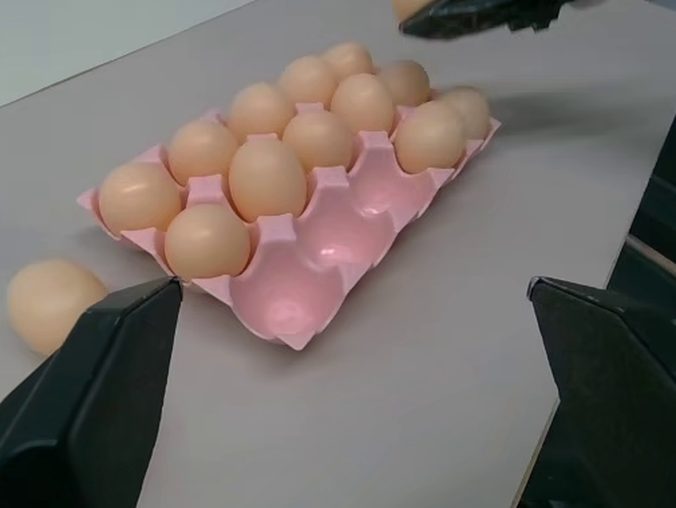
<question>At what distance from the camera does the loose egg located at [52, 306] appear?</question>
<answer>Looks like 197 millimetres.</answer>
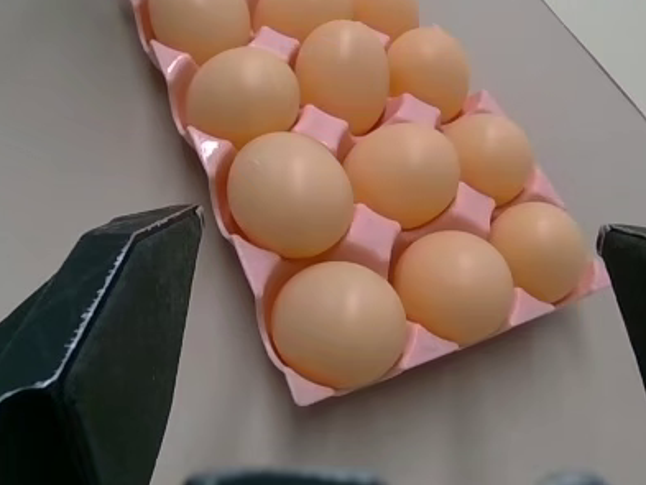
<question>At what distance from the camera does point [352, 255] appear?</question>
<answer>Looks like 222 millimetres.</answer>
